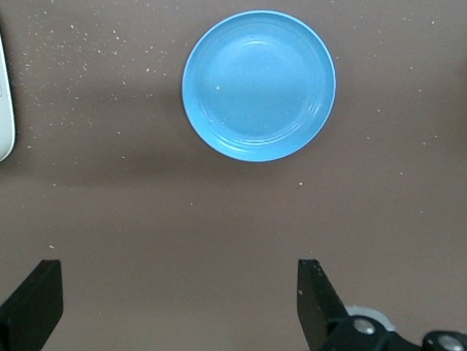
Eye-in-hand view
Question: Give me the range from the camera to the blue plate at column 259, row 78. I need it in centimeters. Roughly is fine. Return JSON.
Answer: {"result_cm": 53}

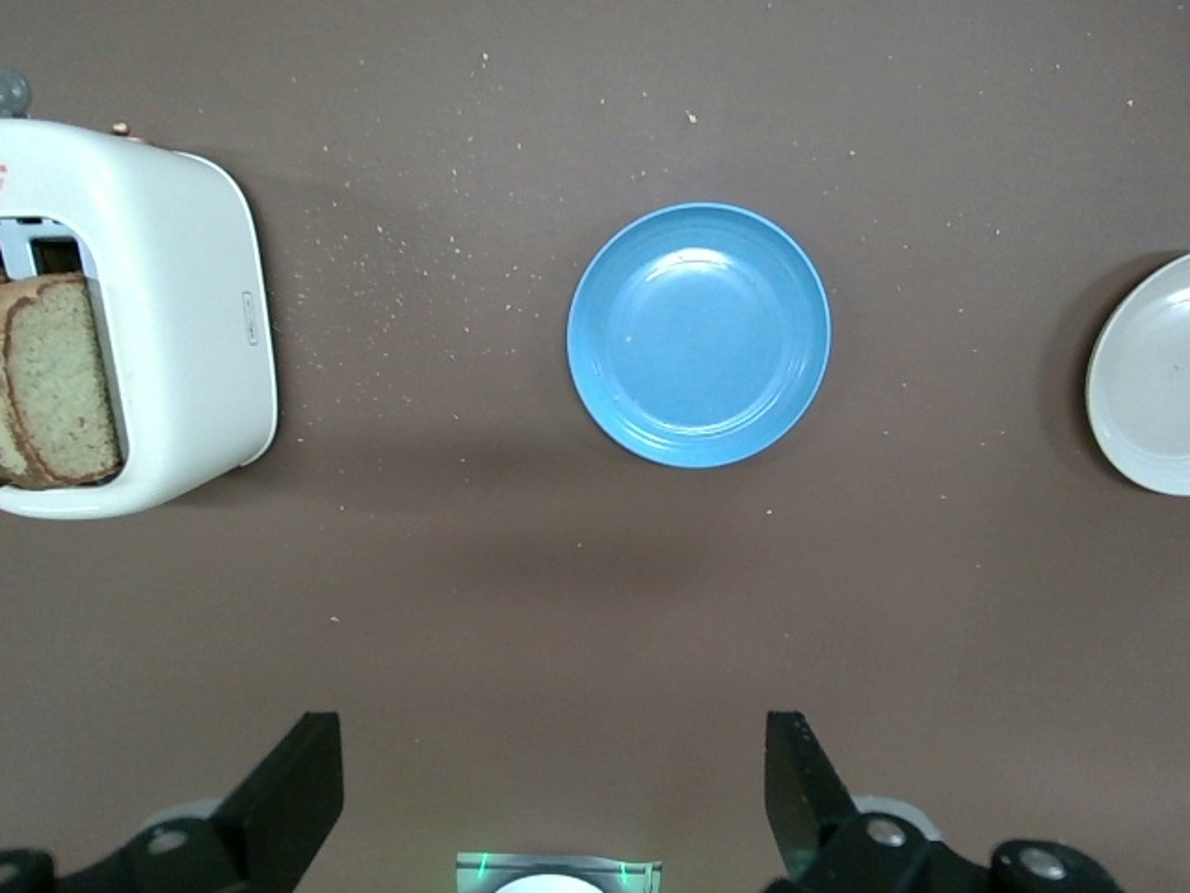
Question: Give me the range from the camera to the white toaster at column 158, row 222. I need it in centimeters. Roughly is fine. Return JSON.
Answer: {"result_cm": 41}

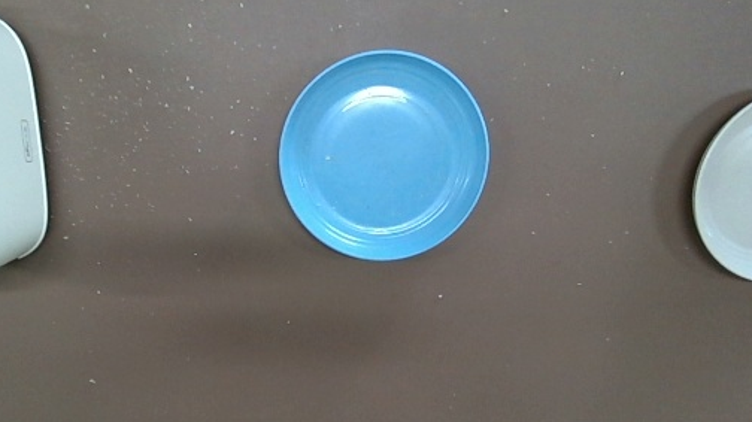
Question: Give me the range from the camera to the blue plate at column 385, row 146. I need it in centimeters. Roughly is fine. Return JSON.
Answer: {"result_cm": 56}

